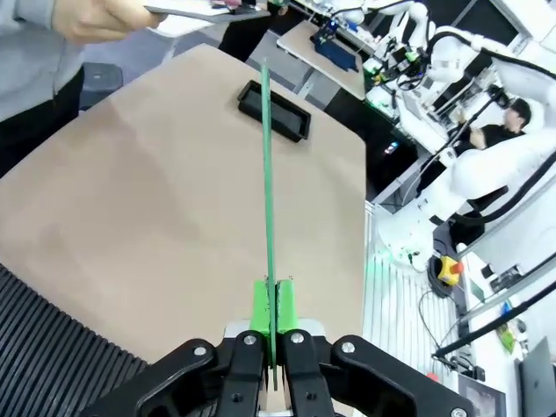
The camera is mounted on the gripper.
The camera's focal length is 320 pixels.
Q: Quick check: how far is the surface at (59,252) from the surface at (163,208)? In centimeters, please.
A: 16.7 centimeters
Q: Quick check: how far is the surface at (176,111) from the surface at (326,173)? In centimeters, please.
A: 36.3 centimeters
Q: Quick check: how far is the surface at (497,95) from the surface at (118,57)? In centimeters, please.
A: 248.2 centimeters
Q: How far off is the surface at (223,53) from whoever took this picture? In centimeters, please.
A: 87.1 centimeters
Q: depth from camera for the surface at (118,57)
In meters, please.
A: 1.907 meters
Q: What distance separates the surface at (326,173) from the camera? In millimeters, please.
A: 733 millimeters
